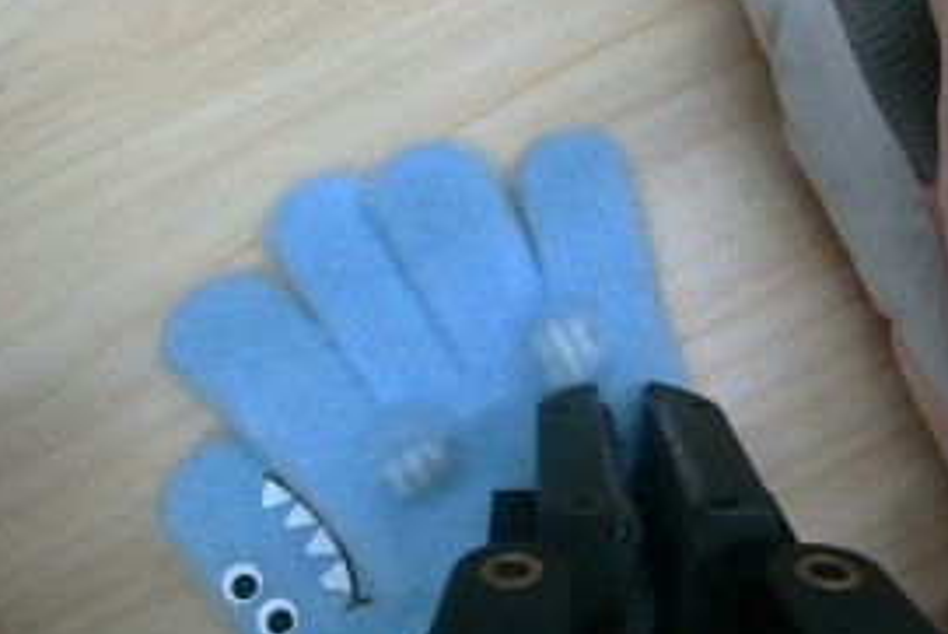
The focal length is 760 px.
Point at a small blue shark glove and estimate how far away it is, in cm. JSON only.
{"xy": [470, 302], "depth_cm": 12.4}
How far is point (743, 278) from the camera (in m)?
0.121
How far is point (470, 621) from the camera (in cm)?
6.4
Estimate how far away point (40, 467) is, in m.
0.125
